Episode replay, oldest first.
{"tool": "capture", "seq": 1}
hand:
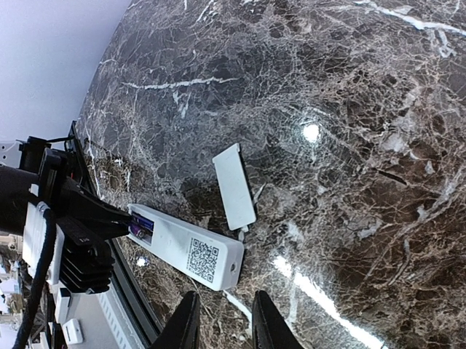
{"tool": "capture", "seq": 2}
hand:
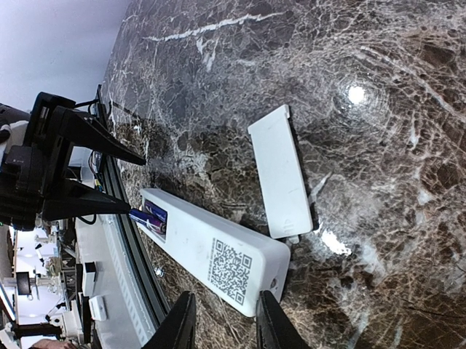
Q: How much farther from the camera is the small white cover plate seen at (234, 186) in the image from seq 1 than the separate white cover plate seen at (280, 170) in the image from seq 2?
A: 66 millimeters.
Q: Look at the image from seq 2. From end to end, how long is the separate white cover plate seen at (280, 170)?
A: 62 millimeters.
